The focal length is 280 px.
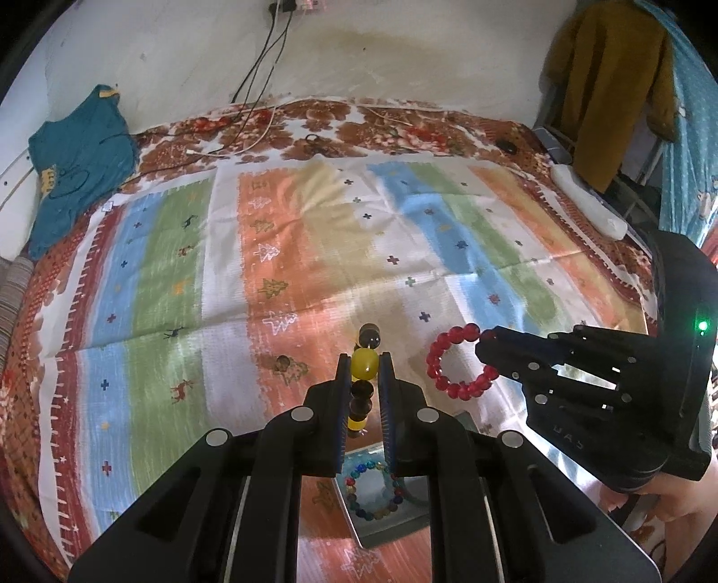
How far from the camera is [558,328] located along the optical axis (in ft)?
1.317

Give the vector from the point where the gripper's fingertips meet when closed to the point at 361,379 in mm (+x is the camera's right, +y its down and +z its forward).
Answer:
(-1, 1, -16)

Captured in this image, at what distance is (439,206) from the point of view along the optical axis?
1.819 feet

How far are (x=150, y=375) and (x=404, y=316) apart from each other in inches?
13.66

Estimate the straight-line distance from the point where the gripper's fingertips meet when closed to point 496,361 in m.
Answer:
0.092

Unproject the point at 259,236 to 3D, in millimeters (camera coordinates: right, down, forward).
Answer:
(-172, -99, 424)

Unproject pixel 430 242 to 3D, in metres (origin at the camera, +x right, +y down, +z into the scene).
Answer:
(0.119, -0.096, 0.478)

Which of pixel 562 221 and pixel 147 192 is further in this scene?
pixel 562 221

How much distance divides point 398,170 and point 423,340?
468 millimetres

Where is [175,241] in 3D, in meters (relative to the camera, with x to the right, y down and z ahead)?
(-0.327, -0.095, 0.390)

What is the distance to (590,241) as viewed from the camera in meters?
0.643

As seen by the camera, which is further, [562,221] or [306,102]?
[306,102]

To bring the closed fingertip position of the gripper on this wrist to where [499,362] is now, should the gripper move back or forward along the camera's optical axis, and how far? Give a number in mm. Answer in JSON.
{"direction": "forward", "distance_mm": 28}

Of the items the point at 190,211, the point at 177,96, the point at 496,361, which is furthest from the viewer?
the point at 177,96

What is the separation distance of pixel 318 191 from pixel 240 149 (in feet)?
1.004

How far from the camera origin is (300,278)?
1.269 ft

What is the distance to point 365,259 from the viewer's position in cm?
42.5

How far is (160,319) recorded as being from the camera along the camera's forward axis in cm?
30.2

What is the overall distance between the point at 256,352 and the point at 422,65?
1060 millimetres

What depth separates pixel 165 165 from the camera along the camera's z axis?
0.533m

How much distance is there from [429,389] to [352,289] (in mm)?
165

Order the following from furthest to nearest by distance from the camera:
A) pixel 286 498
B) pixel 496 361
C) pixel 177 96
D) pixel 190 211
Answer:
pixel 177 96 > pixel 190 211 > pixel 496 361 > pixel 286 498

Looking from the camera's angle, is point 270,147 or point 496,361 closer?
point 496,361

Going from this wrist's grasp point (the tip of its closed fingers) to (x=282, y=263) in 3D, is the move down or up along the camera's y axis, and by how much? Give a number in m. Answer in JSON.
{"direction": "up", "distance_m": 0.083}

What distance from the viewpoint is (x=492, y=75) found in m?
0.778

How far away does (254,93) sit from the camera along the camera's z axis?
0.677m

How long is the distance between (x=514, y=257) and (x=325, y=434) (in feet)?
1.781
